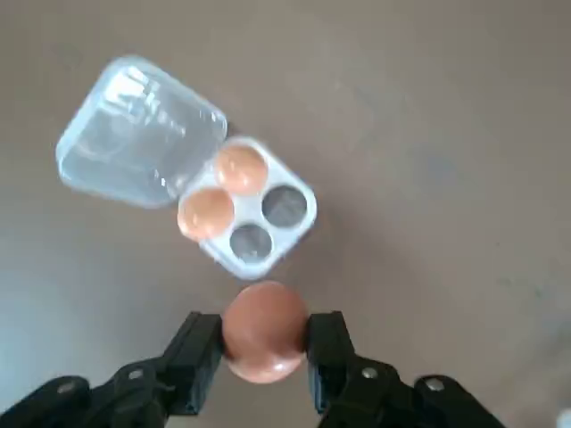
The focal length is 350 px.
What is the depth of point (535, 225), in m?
0.308
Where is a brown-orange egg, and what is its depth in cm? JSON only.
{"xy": [241, 167], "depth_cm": 27.6}
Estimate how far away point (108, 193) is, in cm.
26.3
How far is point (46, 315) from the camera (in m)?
0.389
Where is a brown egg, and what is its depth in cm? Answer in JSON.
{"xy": [264, 321], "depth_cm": 12.6}
